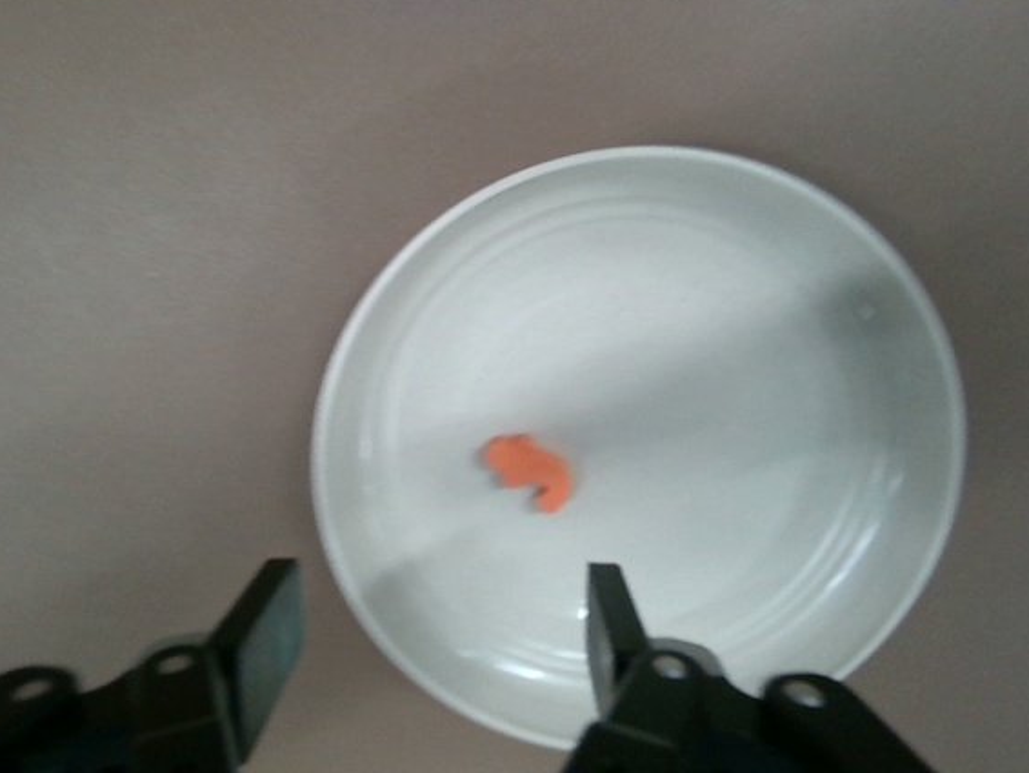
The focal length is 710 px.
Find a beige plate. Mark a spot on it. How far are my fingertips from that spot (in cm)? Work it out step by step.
Where the fingertips would meet: pixel (447, 595), depth ≈ 16.4 cm
Beige plate: pixel (782, 264), depth ≈ 21.7 cm
Ahead = object depth - fingertip depth = 21.7 - 16.4 = 5.3 cm
Right of the fingertips ≈ 10.0 cm
Down from the fingertips ≈ -8.3 cm
Straight-line distance = √(ahead² + right² + down²) = √(5.3² + 10.0² + (-8.3)²) = 14.0 cm
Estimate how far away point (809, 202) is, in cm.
20.0
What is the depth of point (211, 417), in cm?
24.1
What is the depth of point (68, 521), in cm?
25.0
